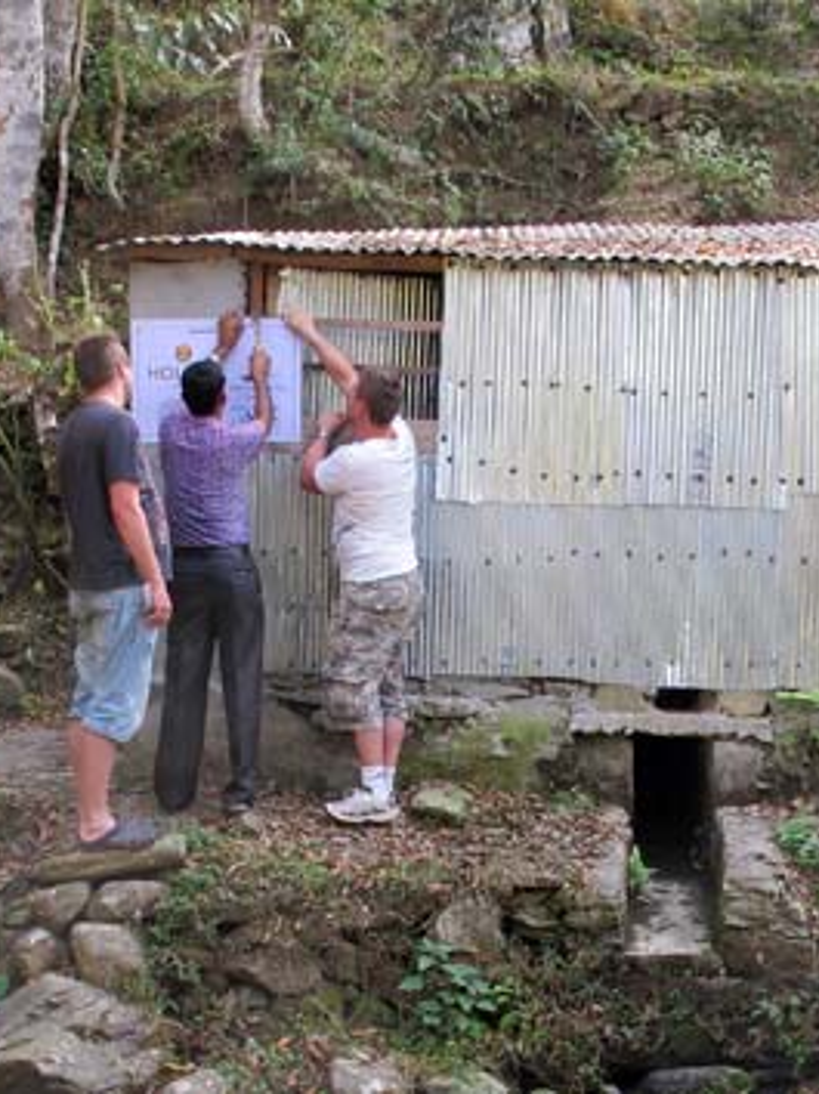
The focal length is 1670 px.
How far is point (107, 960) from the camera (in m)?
6.50
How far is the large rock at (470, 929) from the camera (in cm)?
668.2
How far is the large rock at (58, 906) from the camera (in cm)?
671.7
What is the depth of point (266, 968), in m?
6.59
